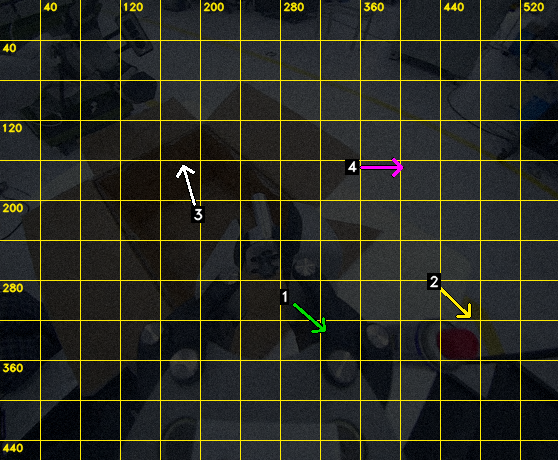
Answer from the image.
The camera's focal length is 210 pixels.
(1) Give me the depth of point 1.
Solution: 0.2 ft or so.
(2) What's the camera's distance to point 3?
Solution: Point 3 sits about 1.5 ft away.
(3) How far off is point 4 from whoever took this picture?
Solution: I'd say 5.2 ft.
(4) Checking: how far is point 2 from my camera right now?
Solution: The depth is 3.2 ft.
